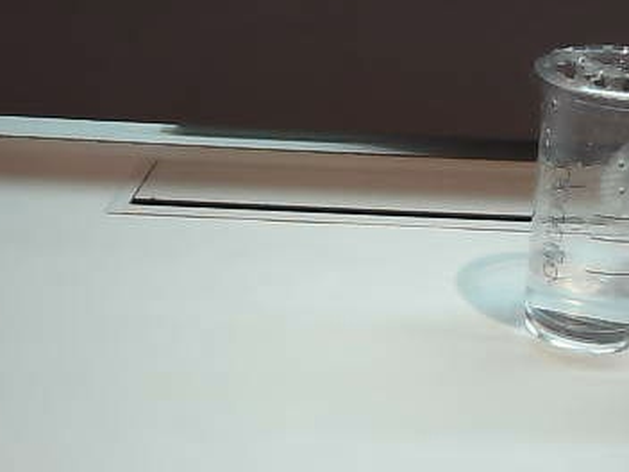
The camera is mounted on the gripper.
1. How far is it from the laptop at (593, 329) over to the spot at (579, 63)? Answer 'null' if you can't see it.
null
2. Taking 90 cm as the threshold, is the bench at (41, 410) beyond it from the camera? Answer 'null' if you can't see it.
No
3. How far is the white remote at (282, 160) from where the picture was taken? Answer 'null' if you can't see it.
null
